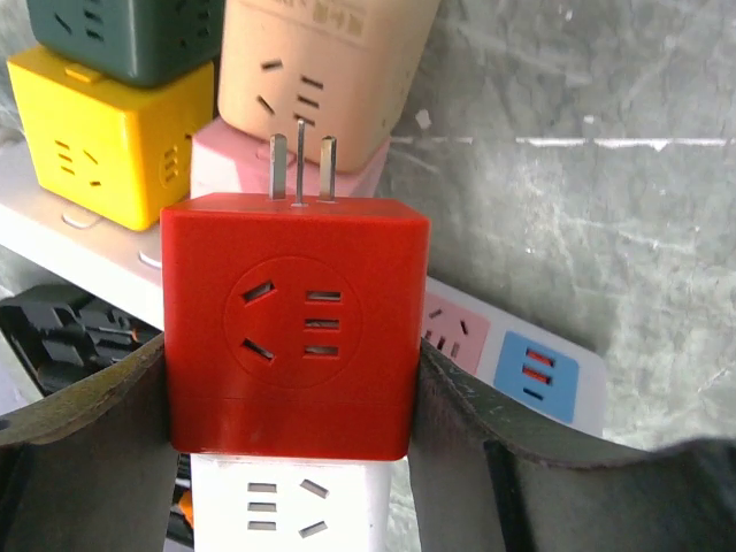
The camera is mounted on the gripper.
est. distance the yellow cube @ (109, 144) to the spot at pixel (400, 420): 15.1 cm
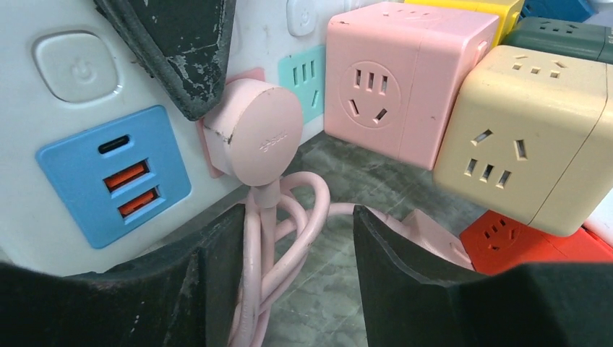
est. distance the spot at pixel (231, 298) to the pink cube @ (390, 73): 10.9 cm
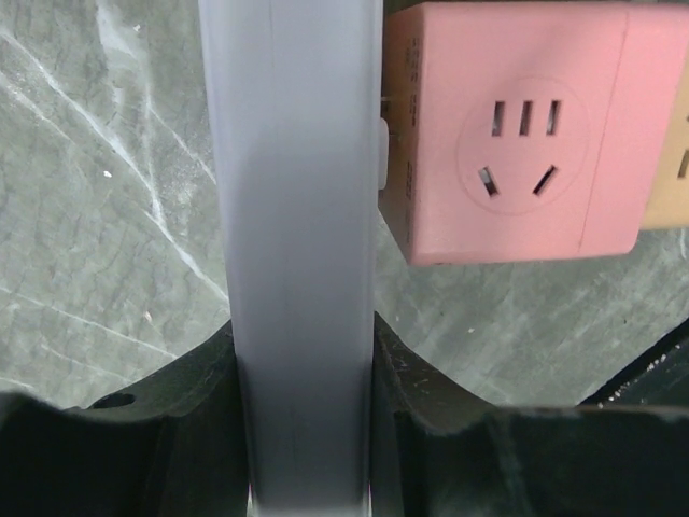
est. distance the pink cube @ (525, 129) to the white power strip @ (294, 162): 5.6 cm
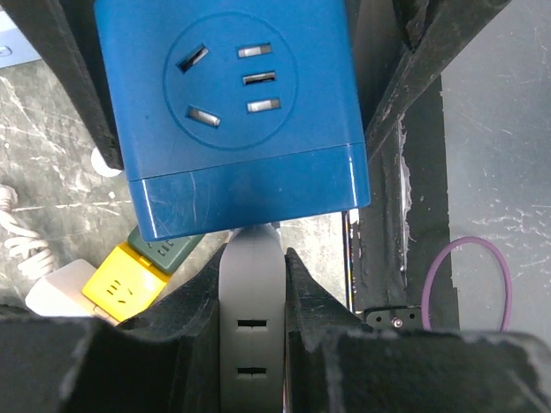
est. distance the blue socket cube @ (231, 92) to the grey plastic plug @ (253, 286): 4.6 cm
